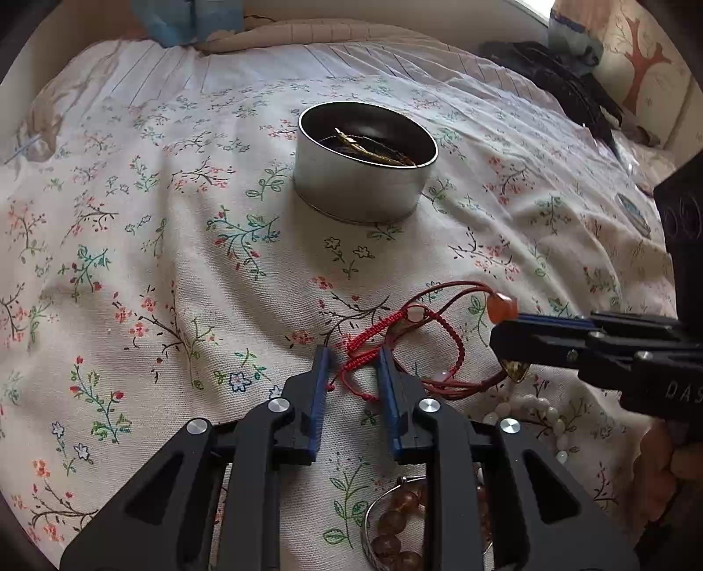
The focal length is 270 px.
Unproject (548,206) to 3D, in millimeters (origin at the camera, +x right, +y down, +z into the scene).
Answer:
(178, -71, 186)

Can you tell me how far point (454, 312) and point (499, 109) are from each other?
45.3 centimetres

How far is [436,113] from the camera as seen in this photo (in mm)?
300

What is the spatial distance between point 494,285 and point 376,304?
3.17 inches

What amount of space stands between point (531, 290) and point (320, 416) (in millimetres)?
166

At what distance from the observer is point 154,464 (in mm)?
46

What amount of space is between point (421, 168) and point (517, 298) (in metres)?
0.104

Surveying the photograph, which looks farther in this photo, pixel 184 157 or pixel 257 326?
pixel 184 157

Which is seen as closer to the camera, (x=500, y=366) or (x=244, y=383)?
(x=244, y=383)

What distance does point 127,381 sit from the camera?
99 mm

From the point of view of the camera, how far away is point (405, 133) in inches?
7.47

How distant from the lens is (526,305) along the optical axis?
15.3 centimetres

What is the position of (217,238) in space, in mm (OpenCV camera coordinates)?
(-76, -27, 142)

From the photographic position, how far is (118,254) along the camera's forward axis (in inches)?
5.22

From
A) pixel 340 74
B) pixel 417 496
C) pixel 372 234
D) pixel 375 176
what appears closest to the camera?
pixel 417 496

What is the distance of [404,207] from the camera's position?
0.578ft

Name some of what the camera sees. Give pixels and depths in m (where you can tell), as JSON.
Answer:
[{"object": "bed", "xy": [184, 245], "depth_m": 0.134}, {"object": "red braided bracelet", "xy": [378, 330]}, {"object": "thin red cord necklace", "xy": [463, 350]}, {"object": "round metal tin", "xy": [351, 188], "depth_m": 0.154}]

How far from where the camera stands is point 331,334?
0.411ft
